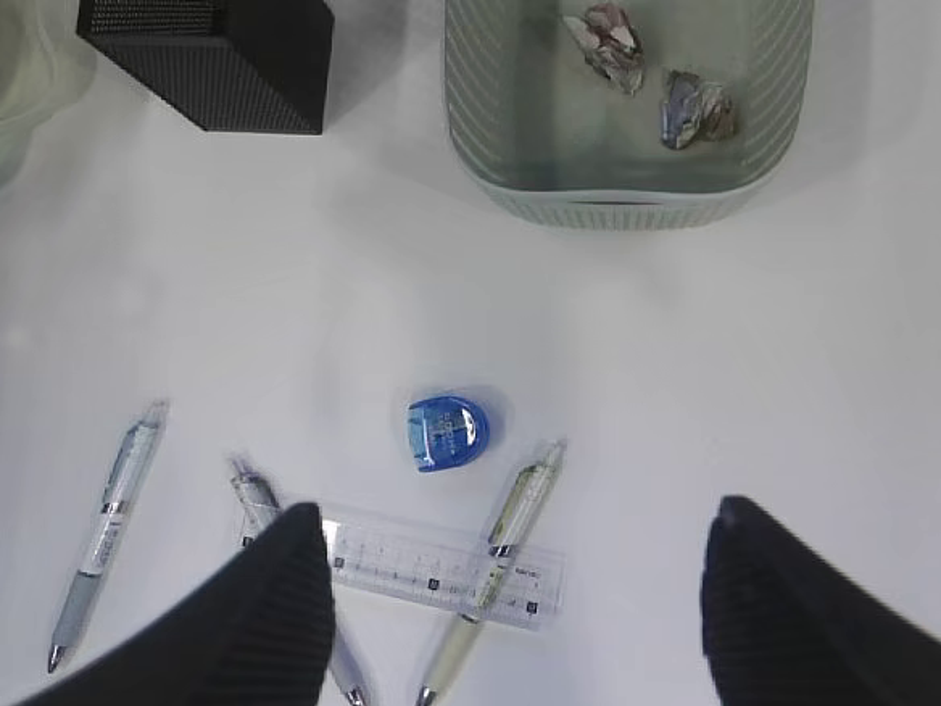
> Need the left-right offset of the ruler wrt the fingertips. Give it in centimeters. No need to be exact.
About 6 cm left, I think.
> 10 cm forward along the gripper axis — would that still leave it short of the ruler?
yes
